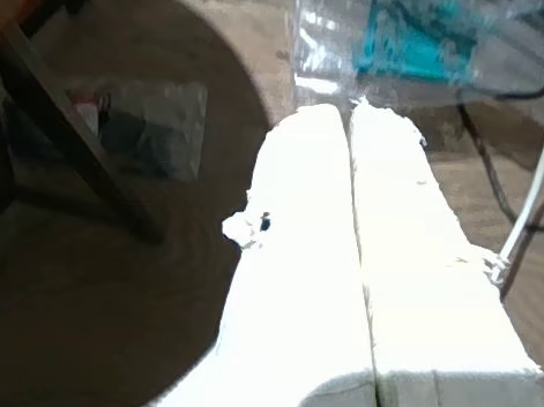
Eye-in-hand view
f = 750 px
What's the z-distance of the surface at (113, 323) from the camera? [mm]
688 millimetres

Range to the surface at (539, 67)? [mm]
573 millimetres

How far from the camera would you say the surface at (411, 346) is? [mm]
80 millimetres

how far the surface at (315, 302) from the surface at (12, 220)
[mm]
683 millimetres

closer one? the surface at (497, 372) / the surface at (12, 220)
the surface at (497, 372)

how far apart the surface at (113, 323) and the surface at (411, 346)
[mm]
636 millimetres

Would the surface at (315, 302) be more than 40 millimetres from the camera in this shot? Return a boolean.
true

